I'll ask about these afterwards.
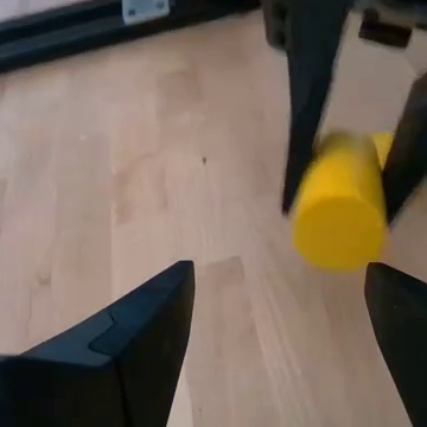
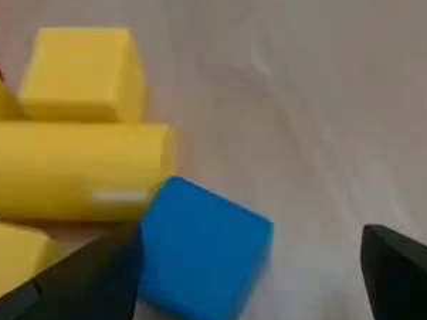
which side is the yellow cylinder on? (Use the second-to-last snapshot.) right
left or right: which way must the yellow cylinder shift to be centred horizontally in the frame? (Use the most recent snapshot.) right
